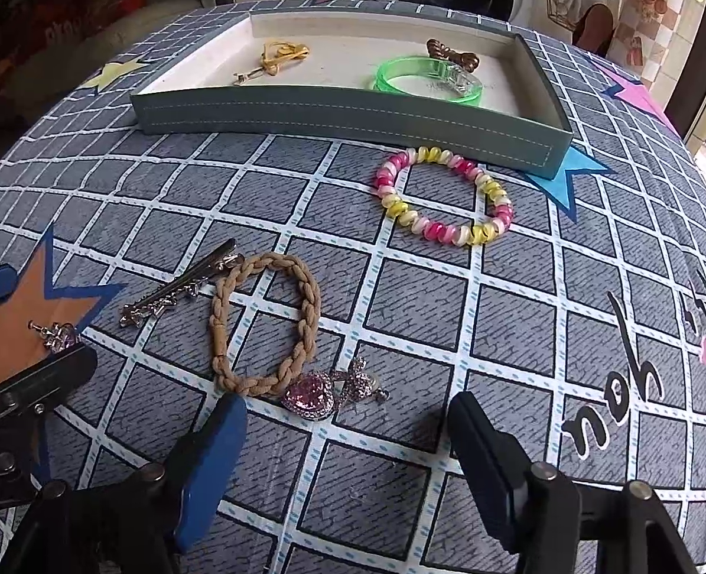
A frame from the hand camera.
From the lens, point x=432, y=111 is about 18 cm away.
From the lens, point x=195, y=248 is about 16 cm away.
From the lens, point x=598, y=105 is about 26 cm away.
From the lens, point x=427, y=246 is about 16 cm away.
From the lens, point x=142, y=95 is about 19 cm away.
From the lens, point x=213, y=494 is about 8 cm away.
